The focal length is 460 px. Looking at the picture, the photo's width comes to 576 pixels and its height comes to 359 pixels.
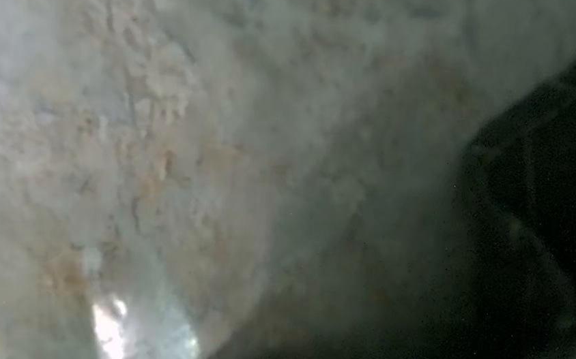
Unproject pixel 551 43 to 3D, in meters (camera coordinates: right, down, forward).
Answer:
(0.036, -0.018, 0.077)

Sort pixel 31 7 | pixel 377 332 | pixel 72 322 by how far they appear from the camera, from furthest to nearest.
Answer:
1. pixel 377 332
2. pixel 72 322
3. pixel 31 7

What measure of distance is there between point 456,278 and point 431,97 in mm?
35

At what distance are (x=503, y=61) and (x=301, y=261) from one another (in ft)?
0.13

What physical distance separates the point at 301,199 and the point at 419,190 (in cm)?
2.0

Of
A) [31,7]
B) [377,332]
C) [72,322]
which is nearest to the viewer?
[31,7]

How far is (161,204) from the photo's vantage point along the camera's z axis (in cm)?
6.7

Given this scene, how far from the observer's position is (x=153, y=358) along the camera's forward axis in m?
0.08

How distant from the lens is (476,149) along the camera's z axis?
8.1 centimetres

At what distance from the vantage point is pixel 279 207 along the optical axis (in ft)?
0.24

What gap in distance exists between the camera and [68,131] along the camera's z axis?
0.190 ft

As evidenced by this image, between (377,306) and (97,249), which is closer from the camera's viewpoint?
(97,249)

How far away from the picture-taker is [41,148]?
0.06m

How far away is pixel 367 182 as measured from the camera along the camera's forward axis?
0.08 meters

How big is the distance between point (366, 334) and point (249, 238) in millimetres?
33

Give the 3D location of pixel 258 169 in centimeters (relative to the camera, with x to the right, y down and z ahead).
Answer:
(-0.5, -0.1, 7.0)

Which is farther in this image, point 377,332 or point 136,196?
point 377,332

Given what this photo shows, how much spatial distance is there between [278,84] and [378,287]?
0.04 m

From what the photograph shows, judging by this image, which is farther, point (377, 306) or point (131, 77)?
point (377, 306)

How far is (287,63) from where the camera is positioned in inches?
2.55

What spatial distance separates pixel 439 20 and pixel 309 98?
0.02 m

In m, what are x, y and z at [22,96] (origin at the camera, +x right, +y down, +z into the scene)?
(-0.035, -0.010, 0.054)
